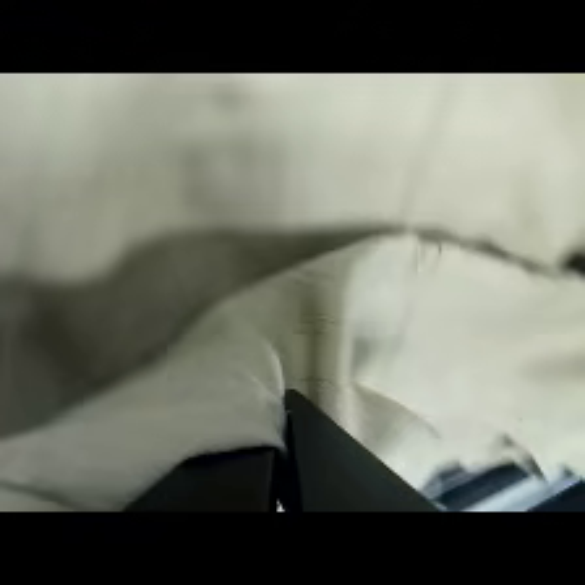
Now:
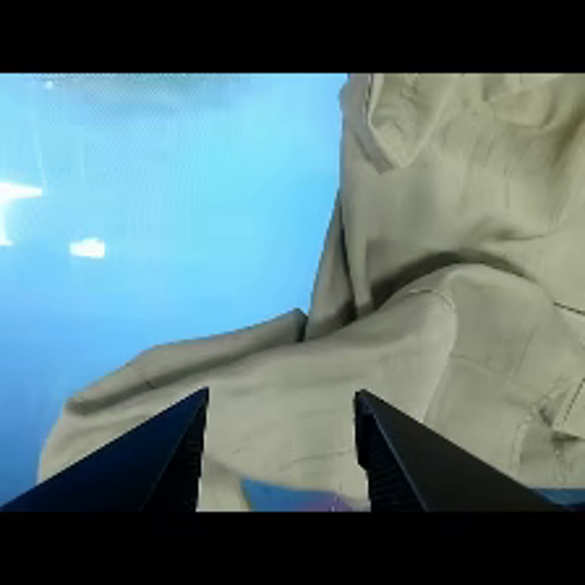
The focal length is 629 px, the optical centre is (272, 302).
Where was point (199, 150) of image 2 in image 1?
out of view
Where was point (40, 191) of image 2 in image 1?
out of view
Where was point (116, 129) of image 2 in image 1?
out of view
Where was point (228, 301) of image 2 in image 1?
out of view
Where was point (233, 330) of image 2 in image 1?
out of view
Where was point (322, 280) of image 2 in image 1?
out of view
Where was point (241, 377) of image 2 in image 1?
out of view
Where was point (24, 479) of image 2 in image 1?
out of view
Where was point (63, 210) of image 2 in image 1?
out of view
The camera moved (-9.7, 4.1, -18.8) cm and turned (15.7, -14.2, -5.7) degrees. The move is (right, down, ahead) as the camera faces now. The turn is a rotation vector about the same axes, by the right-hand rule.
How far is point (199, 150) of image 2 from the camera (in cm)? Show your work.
In image 1: out of view, so can't triangulate
Estimated depth ≈ 31.2 cm
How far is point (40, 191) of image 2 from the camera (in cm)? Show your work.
In image 1: out of view, so can't triangulate
Estimated depth ≈ 29.5 cm
